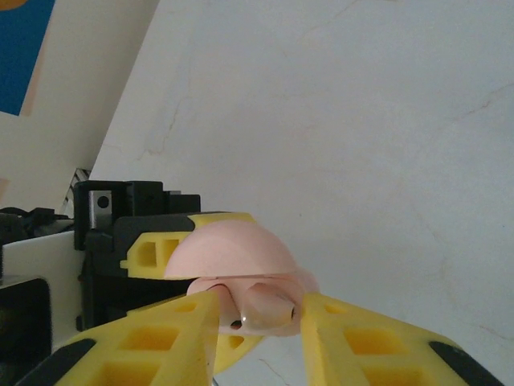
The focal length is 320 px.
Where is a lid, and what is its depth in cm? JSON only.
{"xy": [233, 249], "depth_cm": 9.6}
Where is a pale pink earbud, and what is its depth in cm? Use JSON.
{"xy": [269, 310], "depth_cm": 9.0}
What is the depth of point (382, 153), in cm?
25.7
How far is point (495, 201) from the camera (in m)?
0.204
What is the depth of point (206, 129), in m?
0.411
